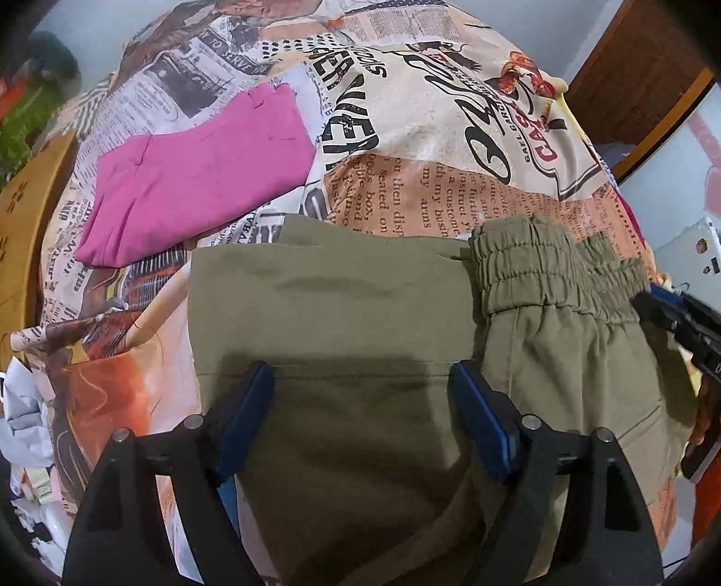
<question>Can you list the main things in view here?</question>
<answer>Olive-green clothing, folded pink cloth, printed bedspread, black and blue gripper jaws</answer>
<question>distance from camera to the newspaper-print bedspread at (453, 148)?</question>
<answer>Estimated at 19.6 cm.</answer>
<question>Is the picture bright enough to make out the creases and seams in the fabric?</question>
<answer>Yes, the light is bright enough to show the creases and seams clearly.</answer>
<question>Distance from the folded pink garment at (196, 180) to the newspaper-print bedspread at (453, 148)?</question>
<answer>I'd say 22.1 cm.</answer>
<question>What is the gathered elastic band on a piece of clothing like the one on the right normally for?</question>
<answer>It stretches so the garment fits snugly and stays in place when worn.</answer>
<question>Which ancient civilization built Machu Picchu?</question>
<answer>The Inca built Machu Picchu in the 15th century.</answer>
